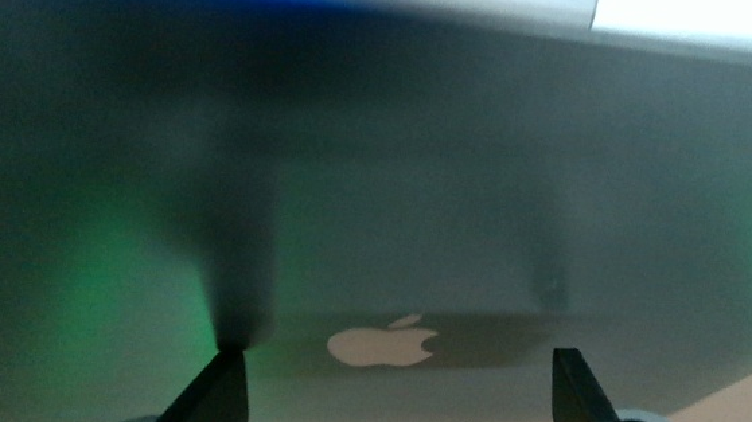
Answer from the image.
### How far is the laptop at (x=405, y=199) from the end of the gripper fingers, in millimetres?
Estimated at 69 mm.

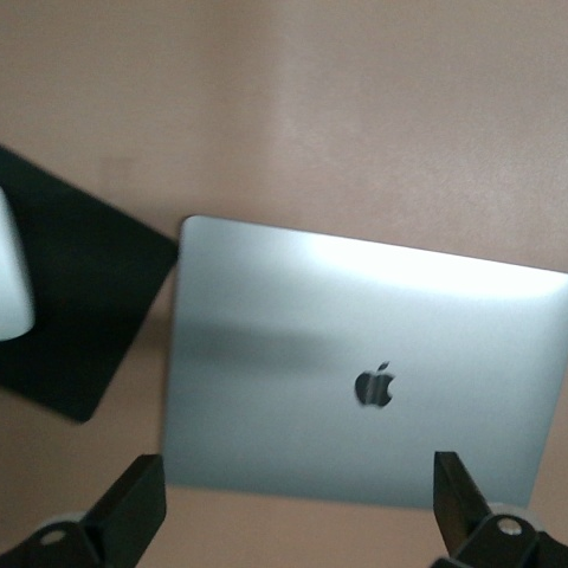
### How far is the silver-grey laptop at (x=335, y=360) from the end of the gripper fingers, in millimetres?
Estimated at 182 mm.

